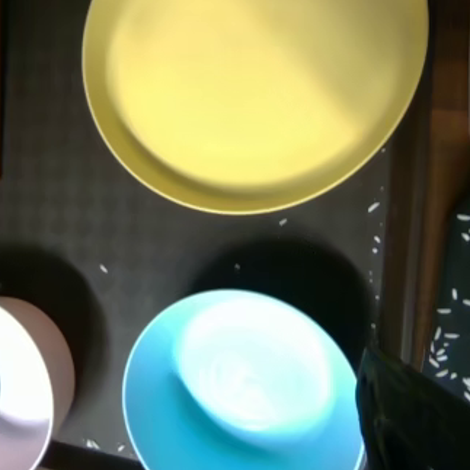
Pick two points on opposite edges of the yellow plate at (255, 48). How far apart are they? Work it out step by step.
True size ≈ 18.0 cm
Edges: (85, 83), (416, 83)
Size in the image = 416 - 85 = 331 px
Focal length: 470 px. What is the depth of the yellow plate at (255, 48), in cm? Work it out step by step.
Depth = focal length · true size / size in the image = 470 · 18.0 / 331 = 25.6 cm
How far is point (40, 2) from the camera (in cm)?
31.3
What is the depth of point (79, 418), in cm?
30.9
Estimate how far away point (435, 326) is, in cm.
24.3
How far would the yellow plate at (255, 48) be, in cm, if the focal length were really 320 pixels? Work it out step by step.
Depth = focal length · true size / size in the image = 320 · 18.0 / 331 = 17.4 cm
